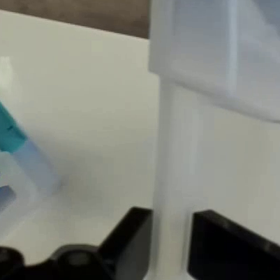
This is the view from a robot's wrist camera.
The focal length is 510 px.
The spot at pixel (3, 79) sits 39.2 cm from the camera.
Of the two, the spot at pixel (152, 126) and the spot at pixel (135, 274), the one nearest the camera is the spot at pixel (135, 274).
From the lens, the spot at pixel (83, 3) is about 129.0 cm away.
The image puts the spot at pixel (188, 246) at a depth of 16.0 cm.
Measured in 3D, the distance from the spot at pixel (3, 79) to the spot at pixel (188, 246) is 27.3 cm.
Judging by eye, the spot at pixel (177, 255) is 16.3 cm from the camera.
The z-distance from the camera to the spot at pixel (242, 61) is 16.2 cm.
